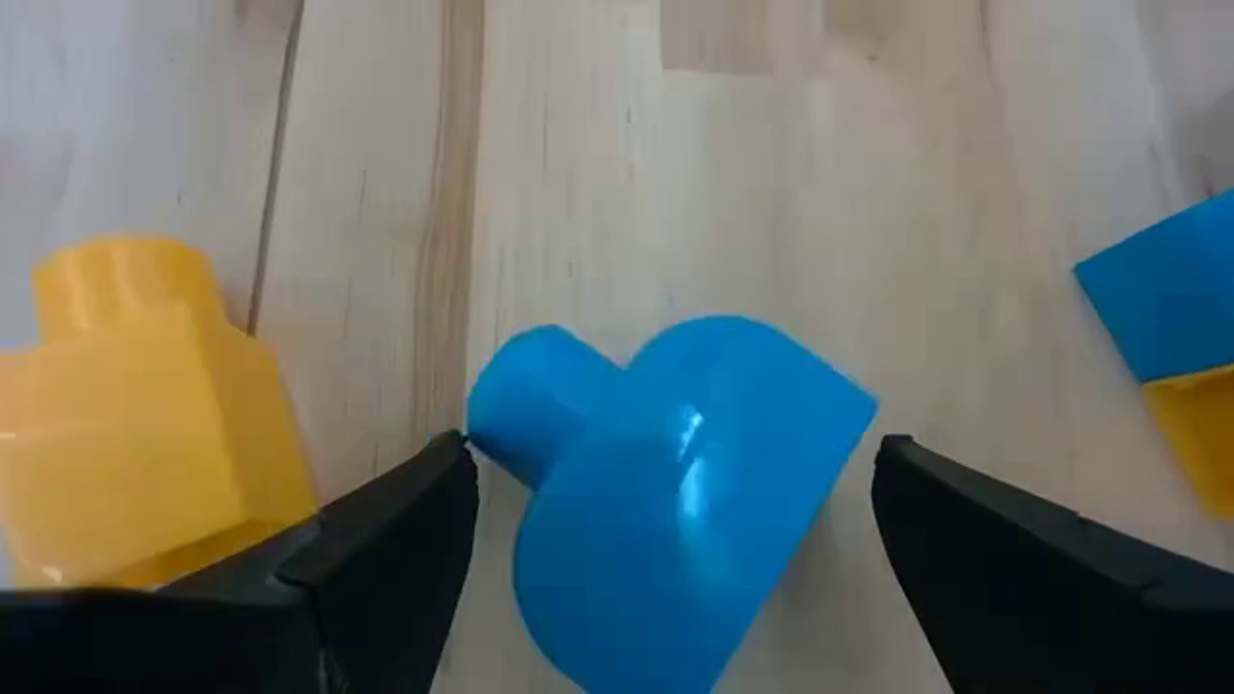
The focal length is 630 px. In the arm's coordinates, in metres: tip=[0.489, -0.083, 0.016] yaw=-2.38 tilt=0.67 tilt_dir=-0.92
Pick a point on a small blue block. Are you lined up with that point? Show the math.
Small blue block: at (664, 473)
Spot straight below the gripper: (680, 461)
Offset right in the picture ≈ -0.006 m
Offset up in the picture ≈ -0.005 m
Picture right, in the arm's axes = (cos(yaw), sin(yaw)) = (cos(-2.38), sin(-2.38)) = (-0.724, -0.690)
Picture up, in the arm's axes = (-sin(yaw), cos(yaw)) = (0.690, -0.724)
Move = offset right × picture right + offset up × picture up = -0.006 × (-0.724, -0.690) + (-0.005) × (0.690, -0.724) = (0.001, 0.008) m
New position = tip + move = (0.489, -0.083) + (0.001, 0.008) = (0.490, -0.075) m
Length of the move = √(0.001² + 0.008²) = 0.008 m
Lined up (within 0.02 m)? 0.008 < 0.02, so yes
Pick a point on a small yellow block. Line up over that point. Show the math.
Small yellow block: at (134, 417)
Spot straight below the gripper: (680, 461)
Offset right in the picture ≈ -0.085 m
Offset up in the picture ≈ 0.004 m
Picture right, in the arm's axes = (cos(yaw), sin(yaw)) = (cos(-2.38), sin(-2.38)) = (-0.724, -0.690)
Picture up, in the arm's axes = (-sin(yaw), cos(yaw)) = (0.690, -0.724)
Move = offset right × picture right + offset up × picture up = -0.085 × (-0.724, -0.690) + 0.004 × (0.690, -0.724) = (0.064, 0.056) m
New position = tip + move = (0.489, -0.083) + (0.064, 0.056) = (0.553, -0.027) m
Length of the move = √(0.064² + 0.056²) = 0.085 m
Lined up before moving (within 0.02 m)? 0.085 ≥ 0.02, so no
